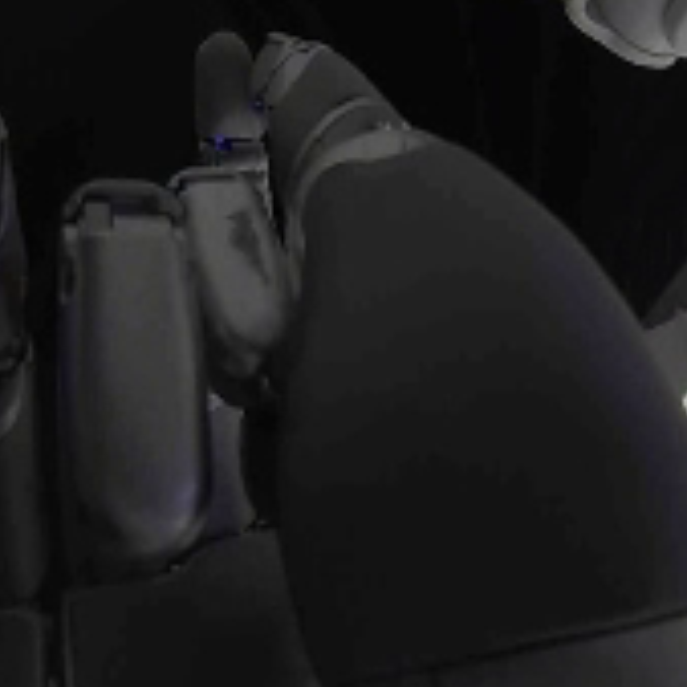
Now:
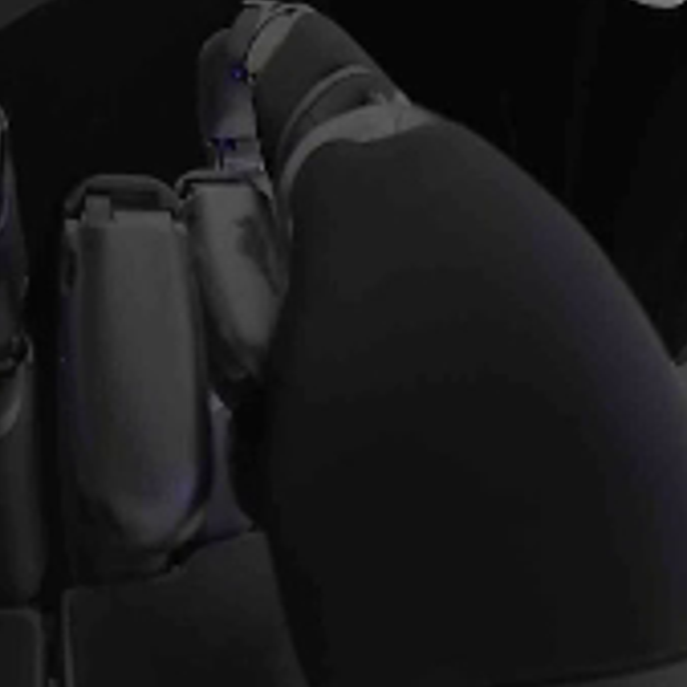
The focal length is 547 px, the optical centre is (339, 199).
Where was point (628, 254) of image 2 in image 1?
[593, 216]
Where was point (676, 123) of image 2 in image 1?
[643, 86]
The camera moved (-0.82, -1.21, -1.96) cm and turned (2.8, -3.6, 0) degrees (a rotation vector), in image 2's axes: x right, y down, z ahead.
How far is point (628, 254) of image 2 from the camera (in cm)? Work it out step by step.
In image 1: (593, 216)
Lens distortion: too large to triangulate
Depth ≈ 109.5 cm
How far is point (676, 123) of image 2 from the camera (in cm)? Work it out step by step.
In image 1: (643, 86)
Lens distortion: too large to triangulate
Depth ≈ 100.9 cm
